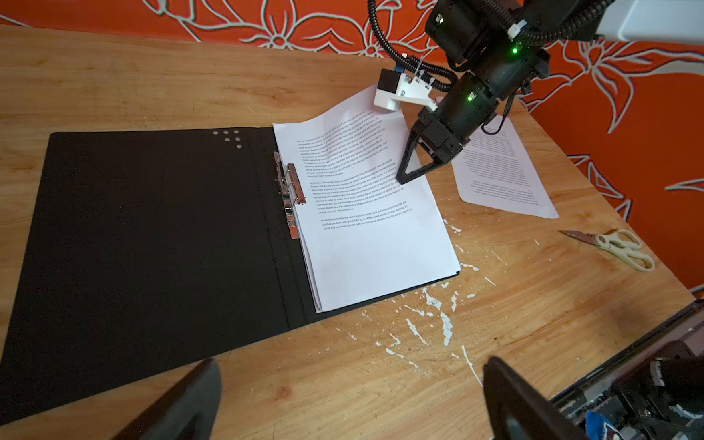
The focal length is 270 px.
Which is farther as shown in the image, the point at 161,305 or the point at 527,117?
the point at 527,117

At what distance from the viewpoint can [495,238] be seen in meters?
0.461

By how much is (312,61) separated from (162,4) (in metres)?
0.280

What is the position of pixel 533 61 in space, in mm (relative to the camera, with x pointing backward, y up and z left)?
(-289, 159, -194)

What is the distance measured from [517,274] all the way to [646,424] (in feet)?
0.717

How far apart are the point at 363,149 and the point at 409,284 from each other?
0.768 ft

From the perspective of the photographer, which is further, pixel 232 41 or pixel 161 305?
pixel 232 41

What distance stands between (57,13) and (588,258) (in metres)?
1.008

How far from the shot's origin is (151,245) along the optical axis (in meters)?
0.307

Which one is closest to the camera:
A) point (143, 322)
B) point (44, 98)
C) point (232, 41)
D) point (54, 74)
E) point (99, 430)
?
point (99, 430)

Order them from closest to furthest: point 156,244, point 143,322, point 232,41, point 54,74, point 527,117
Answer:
point 143,322 < point 156,244 < point 54,74 < point 232,41 < point 527,117

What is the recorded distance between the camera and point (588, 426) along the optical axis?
1.084ft

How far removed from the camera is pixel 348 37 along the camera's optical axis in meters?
0.639

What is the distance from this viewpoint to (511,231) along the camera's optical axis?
48.0 cm

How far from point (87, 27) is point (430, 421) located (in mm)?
782

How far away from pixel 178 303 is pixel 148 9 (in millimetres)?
511

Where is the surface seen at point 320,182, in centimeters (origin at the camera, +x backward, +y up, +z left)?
(-41.6, 5.5, 4.8)

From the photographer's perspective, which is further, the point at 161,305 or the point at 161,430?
the point at 161,305

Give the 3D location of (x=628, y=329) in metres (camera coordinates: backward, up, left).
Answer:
(-0.435, -0.164, -0.444)

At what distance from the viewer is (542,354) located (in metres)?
0.372

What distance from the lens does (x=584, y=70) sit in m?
0.684

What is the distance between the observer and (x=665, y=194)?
23.13 inches

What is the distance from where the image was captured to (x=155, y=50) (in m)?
0.473
